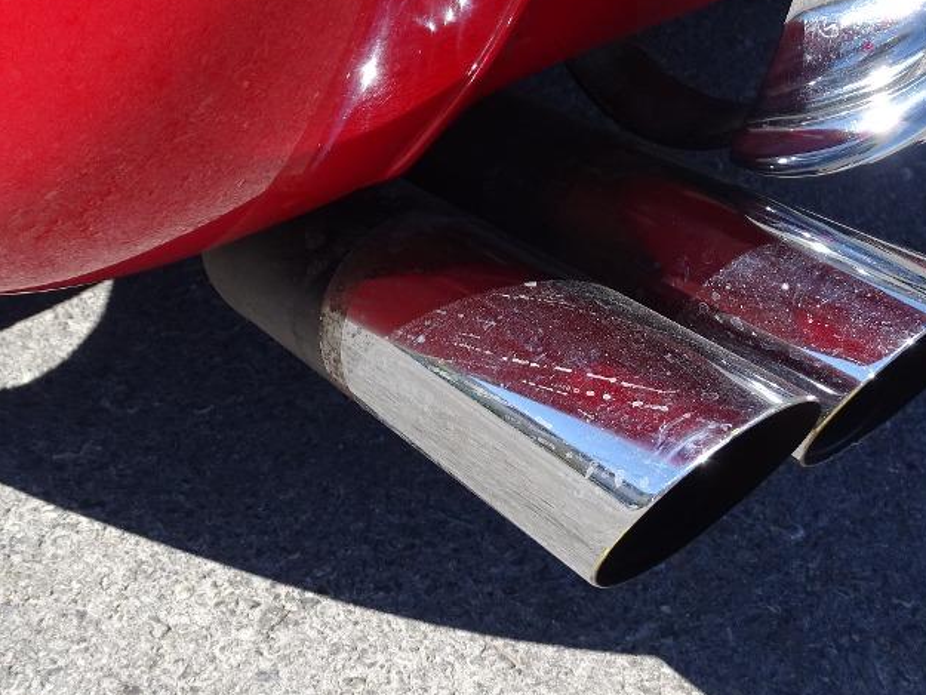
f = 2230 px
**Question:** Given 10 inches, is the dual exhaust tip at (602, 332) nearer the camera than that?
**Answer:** Nope

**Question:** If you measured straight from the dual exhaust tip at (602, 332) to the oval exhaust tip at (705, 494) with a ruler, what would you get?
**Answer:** 2.3 inches

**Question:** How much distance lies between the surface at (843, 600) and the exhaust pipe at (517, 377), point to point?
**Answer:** 8.5 inches

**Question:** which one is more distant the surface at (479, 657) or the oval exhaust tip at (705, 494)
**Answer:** The surface at (479, 657)

